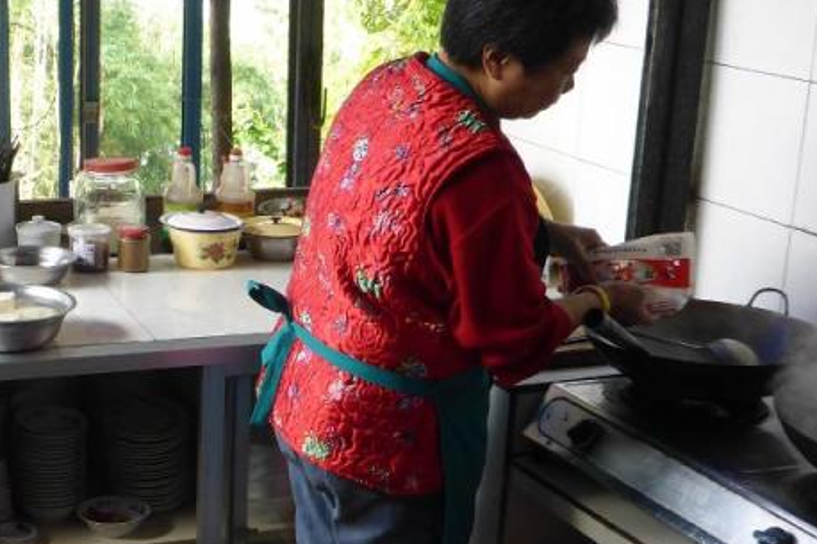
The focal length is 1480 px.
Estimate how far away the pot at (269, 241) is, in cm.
315.8
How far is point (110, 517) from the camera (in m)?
2.66
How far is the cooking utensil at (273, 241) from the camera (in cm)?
315.8
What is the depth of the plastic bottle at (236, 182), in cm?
329.0
